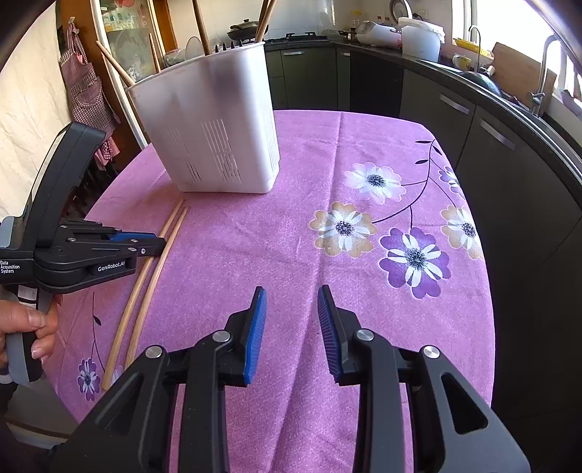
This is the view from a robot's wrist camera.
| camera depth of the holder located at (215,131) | 182 millimetres. |
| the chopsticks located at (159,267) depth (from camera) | 199 millimetres. |
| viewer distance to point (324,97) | 1484 millimetres. |
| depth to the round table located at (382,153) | 273 millimetres. |
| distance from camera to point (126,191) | 302 millimetres. |
